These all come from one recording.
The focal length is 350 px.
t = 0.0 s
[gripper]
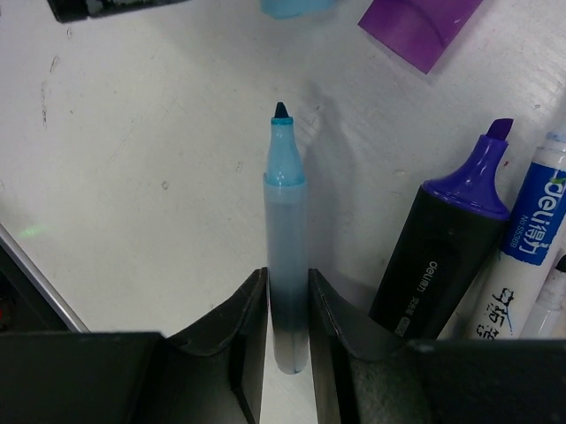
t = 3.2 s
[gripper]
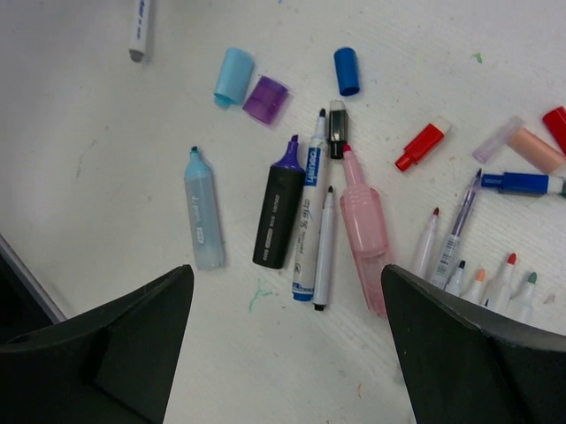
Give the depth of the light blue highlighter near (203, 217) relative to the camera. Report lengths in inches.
Depth: 10.8 in.
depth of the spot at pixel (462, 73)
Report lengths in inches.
9.0 in, roughly.
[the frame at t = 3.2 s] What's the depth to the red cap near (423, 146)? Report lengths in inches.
I'd say 8.8 in.
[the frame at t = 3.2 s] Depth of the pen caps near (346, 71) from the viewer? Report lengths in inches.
Roughly 9.6 in.
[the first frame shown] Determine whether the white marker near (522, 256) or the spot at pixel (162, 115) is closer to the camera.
Looks like the white marker near (522, 256).
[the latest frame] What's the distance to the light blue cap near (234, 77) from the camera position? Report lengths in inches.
The light blue cap near (234, 77) sits about 10.6 in away.
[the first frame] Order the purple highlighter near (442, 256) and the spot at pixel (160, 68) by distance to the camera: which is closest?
The purple highlighter near (442, 256) sits closer.
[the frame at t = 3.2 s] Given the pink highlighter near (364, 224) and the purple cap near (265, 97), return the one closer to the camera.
Should be the pink highlighter.
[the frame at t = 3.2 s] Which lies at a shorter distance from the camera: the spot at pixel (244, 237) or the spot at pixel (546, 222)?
The nearer one is the spot at pixel (546, 222).
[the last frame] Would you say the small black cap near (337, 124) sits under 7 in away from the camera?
No
